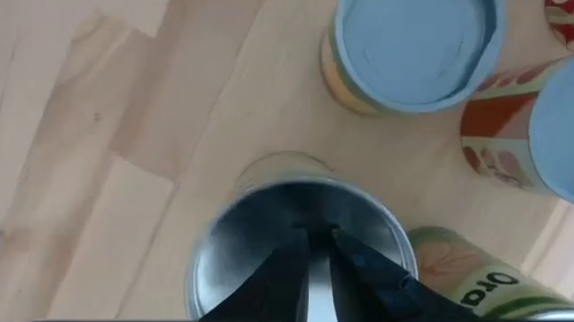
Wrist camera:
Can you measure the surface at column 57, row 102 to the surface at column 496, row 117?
0.253 meters
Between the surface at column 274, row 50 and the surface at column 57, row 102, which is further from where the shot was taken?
the surface at column 57, row 102
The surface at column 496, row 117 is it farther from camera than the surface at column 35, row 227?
no
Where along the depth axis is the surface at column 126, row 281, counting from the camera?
0.251 meters
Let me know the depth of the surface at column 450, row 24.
0.148 meters
